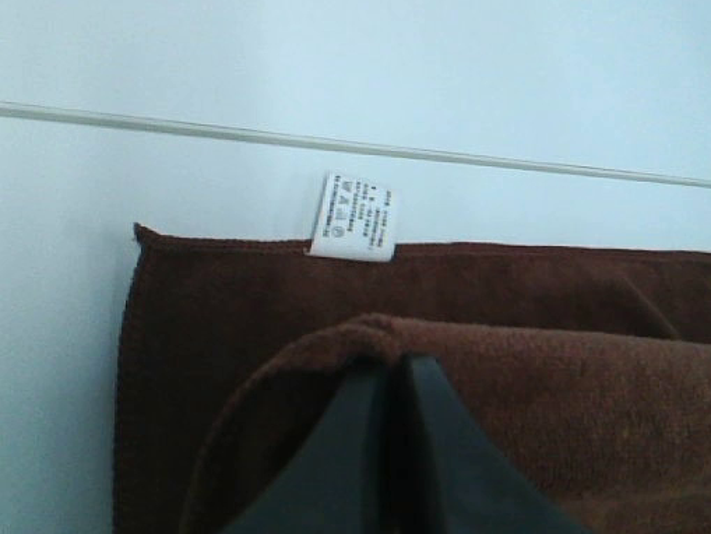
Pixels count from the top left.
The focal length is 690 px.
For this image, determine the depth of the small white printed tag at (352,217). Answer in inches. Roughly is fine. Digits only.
9
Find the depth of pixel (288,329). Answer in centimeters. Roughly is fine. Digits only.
21
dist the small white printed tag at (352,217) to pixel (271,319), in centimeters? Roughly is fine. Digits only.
5
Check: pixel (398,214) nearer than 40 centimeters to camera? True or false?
true
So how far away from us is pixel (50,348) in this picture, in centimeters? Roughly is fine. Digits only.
19
